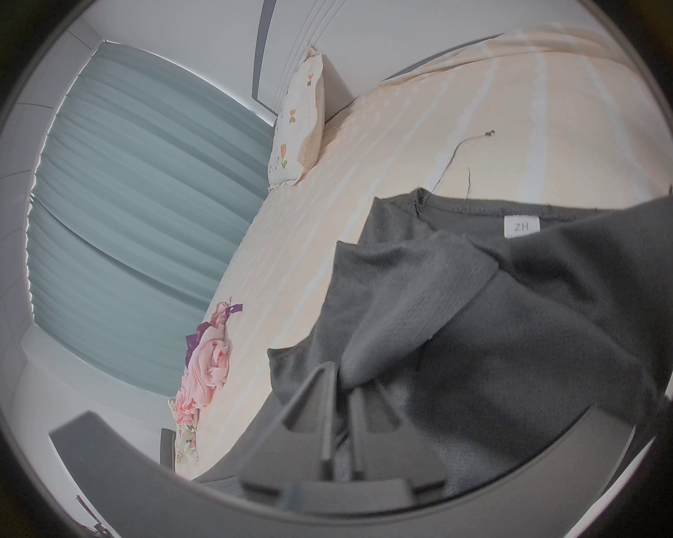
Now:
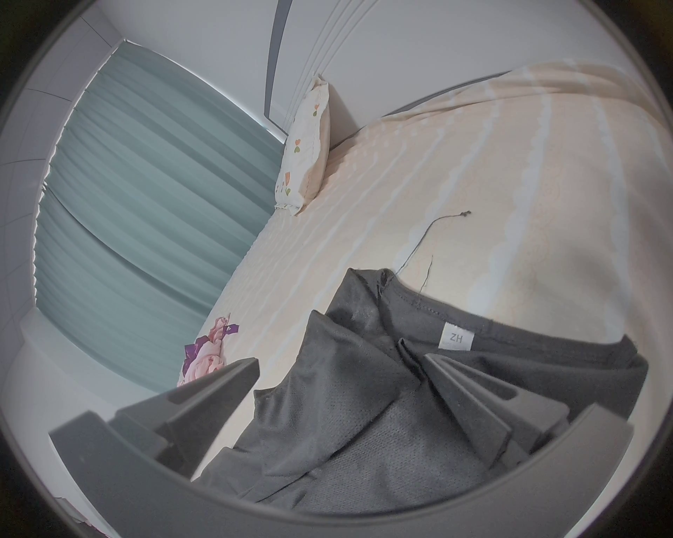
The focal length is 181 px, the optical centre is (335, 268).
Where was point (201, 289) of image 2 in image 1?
[198, 284]
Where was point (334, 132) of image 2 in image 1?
[328, 104]
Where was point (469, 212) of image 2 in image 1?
[493, 132]
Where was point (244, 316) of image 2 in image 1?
[248, 293]
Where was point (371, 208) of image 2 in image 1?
[385, 152]
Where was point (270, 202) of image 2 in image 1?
[262, 188]
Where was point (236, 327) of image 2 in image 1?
[239, 306]
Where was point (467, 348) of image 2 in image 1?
[537, 230]
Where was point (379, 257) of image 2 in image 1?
[406, 184]
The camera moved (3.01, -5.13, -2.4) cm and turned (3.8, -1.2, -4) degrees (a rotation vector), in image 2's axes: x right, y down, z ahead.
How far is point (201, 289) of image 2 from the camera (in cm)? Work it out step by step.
In image 1: (198, 284)
Lens distortion: too large to triangulate
Depth ≈ 136.8 cm
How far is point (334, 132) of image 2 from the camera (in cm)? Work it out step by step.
In image 1: (328, 104)
Lens distortion: too large to triangulate
Depth ≈ 60.4 cm
